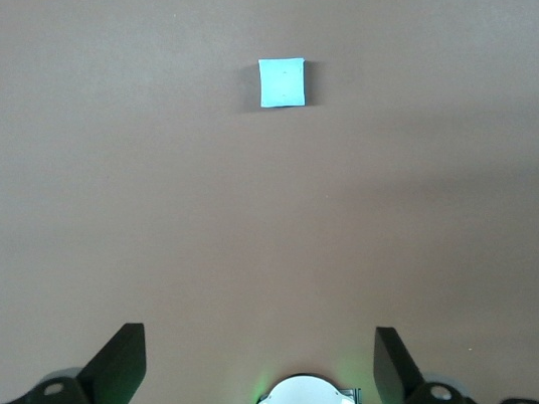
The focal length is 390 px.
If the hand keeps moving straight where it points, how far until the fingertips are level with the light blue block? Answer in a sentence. To be level with the light blue block, the gripper must still advance 14.4 inches.
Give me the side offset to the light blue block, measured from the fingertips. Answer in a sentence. Compared with the fingertips, the light blue block sits off to the side by 0.3 inches right.
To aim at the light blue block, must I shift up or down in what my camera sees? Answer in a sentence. Pointing the TCP at the light blue block means moving it in the image up.
